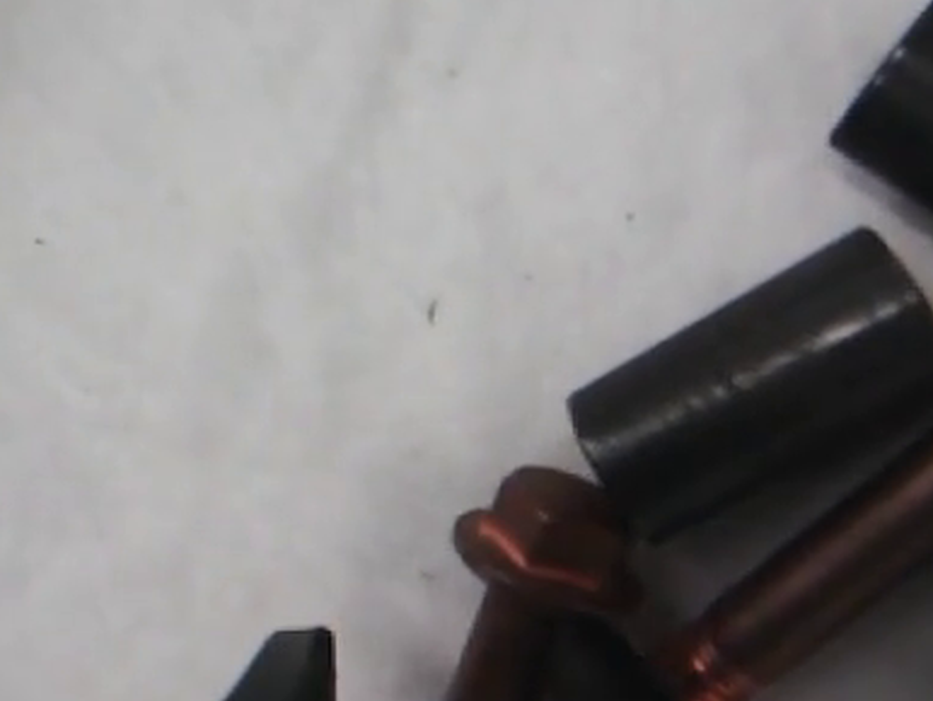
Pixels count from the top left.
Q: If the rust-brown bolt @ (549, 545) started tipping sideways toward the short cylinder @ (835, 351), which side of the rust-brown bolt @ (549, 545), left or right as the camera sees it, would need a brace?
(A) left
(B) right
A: (B)
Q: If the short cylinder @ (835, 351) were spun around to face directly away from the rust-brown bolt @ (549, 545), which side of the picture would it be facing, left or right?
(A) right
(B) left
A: (A)
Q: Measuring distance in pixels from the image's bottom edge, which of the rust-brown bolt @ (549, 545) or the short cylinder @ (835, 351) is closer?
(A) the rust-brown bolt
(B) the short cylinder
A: (A)
